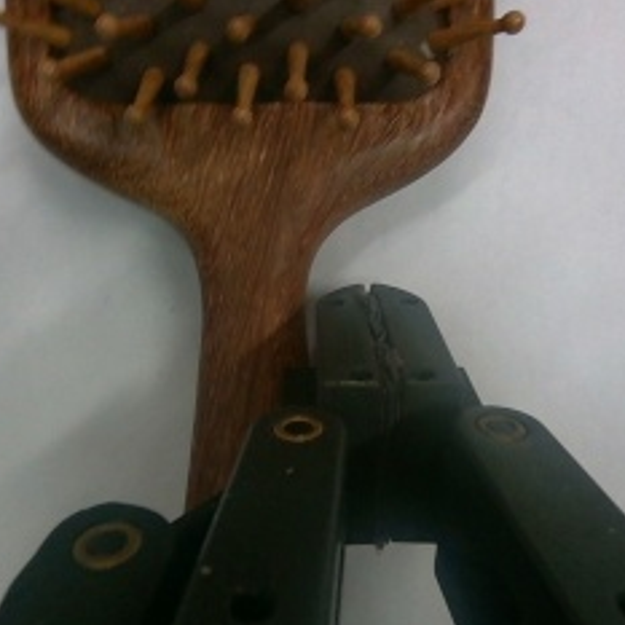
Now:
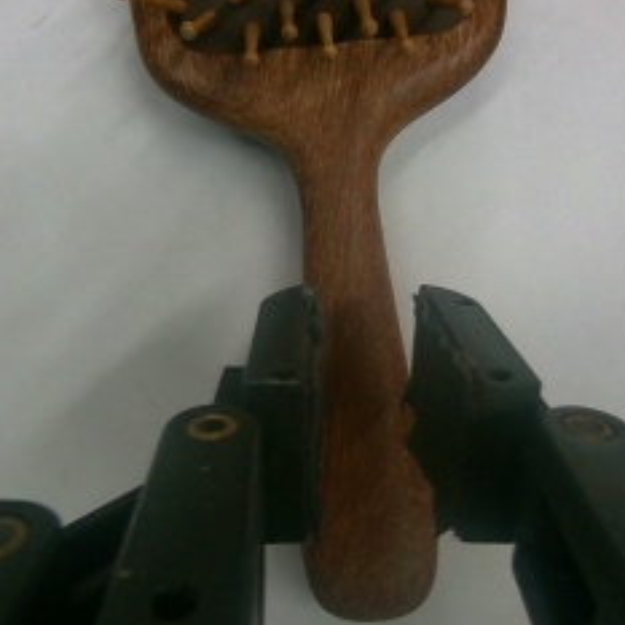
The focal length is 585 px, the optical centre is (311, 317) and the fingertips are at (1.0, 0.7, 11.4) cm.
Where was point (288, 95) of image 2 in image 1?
[195, 164]
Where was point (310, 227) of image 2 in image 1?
[209, 340]
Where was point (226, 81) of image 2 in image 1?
[117, 139]
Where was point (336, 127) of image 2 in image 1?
[254, 212]
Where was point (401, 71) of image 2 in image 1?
[346, 146]
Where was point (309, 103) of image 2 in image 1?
[222, 177]
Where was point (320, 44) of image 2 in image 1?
[234, 104]
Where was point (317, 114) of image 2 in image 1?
[232, 192]
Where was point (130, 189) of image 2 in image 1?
out of view
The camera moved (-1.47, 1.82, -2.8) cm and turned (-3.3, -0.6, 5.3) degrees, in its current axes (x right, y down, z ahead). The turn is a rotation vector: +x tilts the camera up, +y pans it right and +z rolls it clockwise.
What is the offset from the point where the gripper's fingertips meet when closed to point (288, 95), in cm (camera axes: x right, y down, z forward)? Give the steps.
Same point in image 1: (195, 164)
Lens distortion: small
Corrected for the turn = (195, 164) rotated by (3.3, 0.6, -5.3) degrees = (184, 139)
Parallax in x = 184 - 288 = -104 px
Pixels from centre = 184 - 311 = -127 px
Depth = (focal length × move right - pixels from centre × move ahead) / parallax = (585 × (-1.47) - (-127) × (-2.8)) / (-104) = (-859.95 - 355.6) / (-104) = -1215.55 / (-104) = 11.7 cm
Right of the camera = (x - centre x) × depth / focal length = (288 - 311) × 11.7 / 585 = -0.5 cm
Down from the camera = (y - centre y) × depth / focal length = (95 - 317) × 11.7 / 585 = -4.4 cm
From the fingertips = (right, down, depth) - fingertips = (-0.5, -4.4, 11.7) - (1.0, 0.7, 11.4) = (-1.5, -5.1, 0.3) cm
Between the fingers? no
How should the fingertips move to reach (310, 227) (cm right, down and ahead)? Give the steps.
Same point in image 1: (209, 340)
Lens distortion: small
Corrected for the turn = (209, 340) rotated by (3.3, 0.6, -5.3) degrees = (216, 315)
Parallax in x = 216 - 310 = -94 px
Pixels from centre = 216 - 311 = -95 px
Depth = (focal length × move right - pixels from centre × move ahead) / parallax = (585 × (-1.47) - (-95) × (-2.8)) / (-94) = (-859.95 - 266) / (-94) = -1125.95 / (-94) = 12.0 cm
Right of the camera = (x - centre x) × depth / focal length = (310 - 311) × 12.0 / 585 = 0.0 cm
Down from the camera = (y - centre y) × depth / focal length = (227 - 317) × 12.0 / 585 = -1.8 cm
From the fingertips = (right, down, depth) - fingertips = (0.0, -1.8, 12.0) - (1.0, 0.7, 11.4) = (-1.0, -2.5, 0.6) cm
Between the fingers? no
